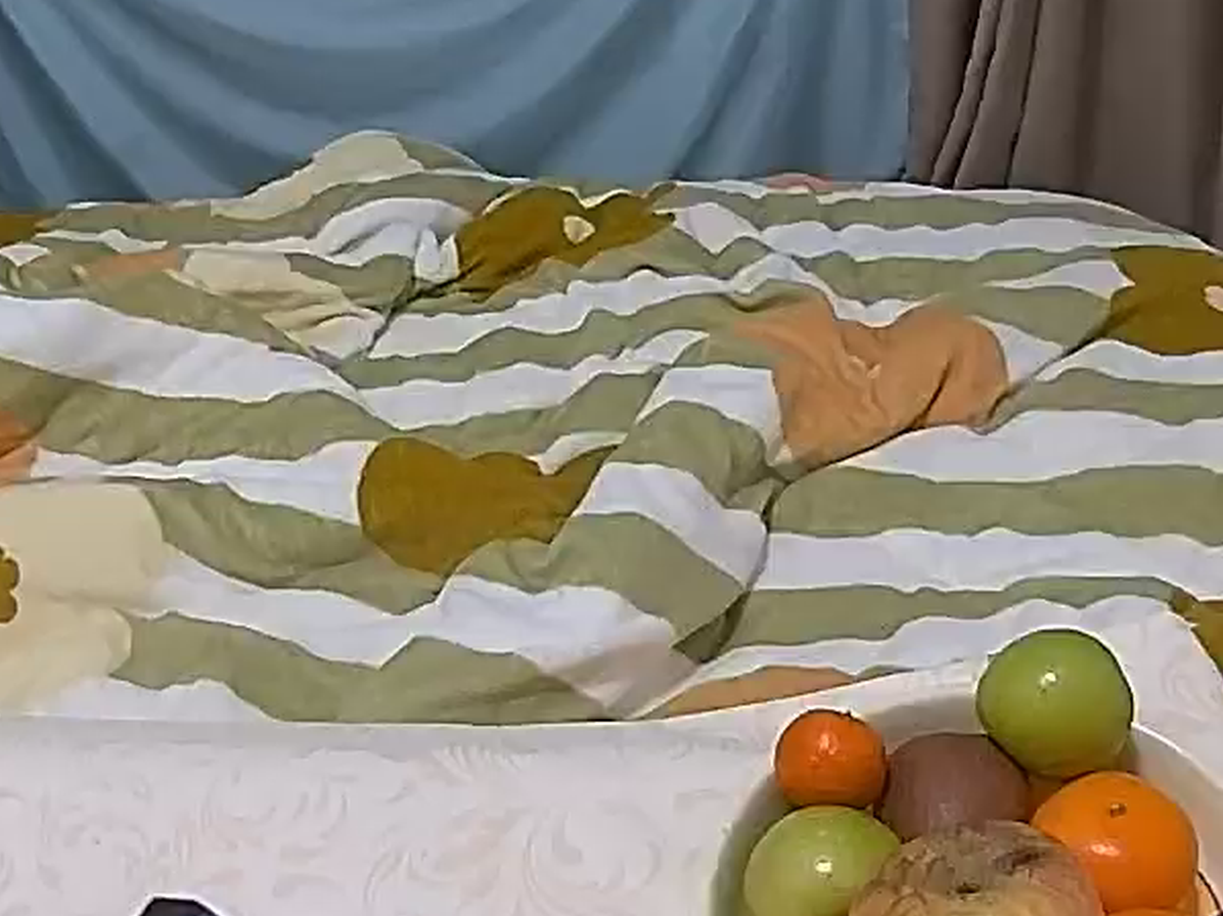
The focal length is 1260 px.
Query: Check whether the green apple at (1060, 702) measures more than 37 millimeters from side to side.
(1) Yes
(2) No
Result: (1)
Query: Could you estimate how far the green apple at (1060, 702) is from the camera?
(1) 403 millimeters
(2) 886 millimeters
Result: (1)
